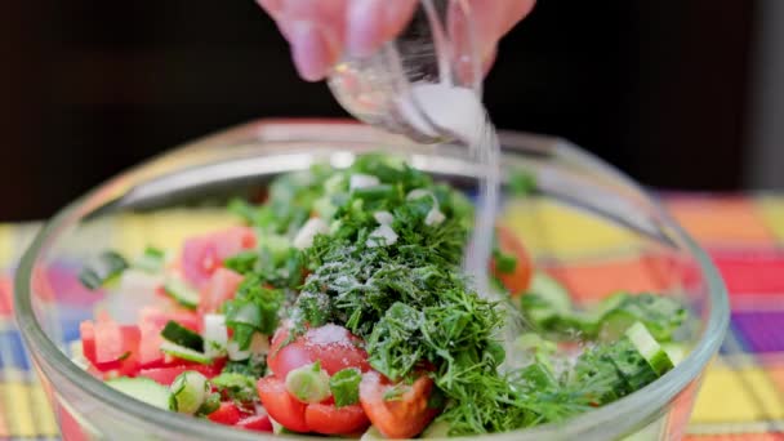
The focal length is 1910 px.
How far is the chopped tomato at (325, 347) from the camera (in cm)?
68.7
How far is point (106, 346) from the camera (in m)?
0.734
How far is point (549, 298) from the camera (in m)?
0.820
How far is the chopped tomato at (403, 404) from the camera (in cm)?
66.2
